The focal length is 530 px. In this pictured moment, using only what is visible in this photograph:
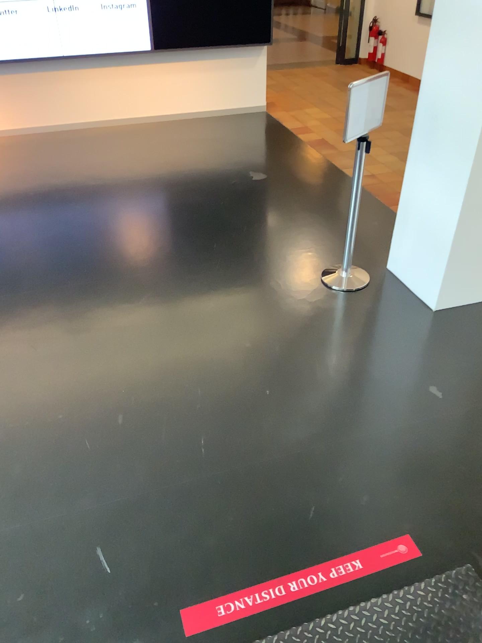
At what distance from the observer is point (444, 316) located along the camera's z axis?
3.55 m

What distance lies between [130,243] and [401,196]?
2.18 metres

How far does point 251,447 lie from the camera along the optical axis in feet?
8.74

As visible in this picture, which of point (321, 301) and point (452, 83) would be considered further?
point (321, 301)

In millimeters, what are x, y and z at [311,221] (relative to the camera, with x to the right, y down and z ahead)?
(634, -831, 4738)

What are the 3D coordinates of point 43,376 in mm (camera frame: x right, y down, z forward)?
(-1140, 359, 3080)

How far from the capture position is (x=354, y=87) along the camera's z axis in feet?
11.0

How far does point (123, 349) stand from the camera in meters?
3.29

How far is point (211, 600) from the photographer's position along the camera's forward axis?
2043 mm

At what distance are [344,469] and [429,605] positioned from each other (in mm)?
759

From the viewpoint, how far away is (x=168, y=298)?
147 inches

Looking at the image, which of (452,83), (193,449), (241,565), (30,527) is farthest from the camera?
(452,83)

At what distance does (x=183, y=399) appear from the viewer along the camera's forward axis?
2939 mm

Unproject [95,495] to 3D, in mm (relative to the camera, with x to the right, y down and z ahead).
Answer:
(-659, 822, 2430)

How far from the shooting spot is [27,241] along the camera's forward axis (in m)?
4.47

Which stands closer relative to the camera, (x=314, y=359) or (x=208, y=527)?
(x=208, y=527)

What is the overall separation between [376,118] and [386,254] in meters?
1.21

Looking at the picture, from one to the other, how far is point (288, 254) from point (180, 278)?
0.91 meters

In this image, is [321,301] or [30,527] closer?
[30,527]

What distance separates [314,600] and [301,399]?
110 centimetres

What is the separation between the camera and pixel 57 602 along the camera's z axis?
6.69 ft

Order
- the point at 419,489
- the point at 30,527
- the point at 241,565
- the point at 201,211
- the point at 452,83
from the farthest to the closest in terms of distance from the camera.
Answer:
the point at 201,211
the point at 452,83
the point at 419,489
the point at 30,527
the point at 241,565

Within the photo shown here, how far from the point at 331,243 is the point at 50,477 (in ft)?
9.32
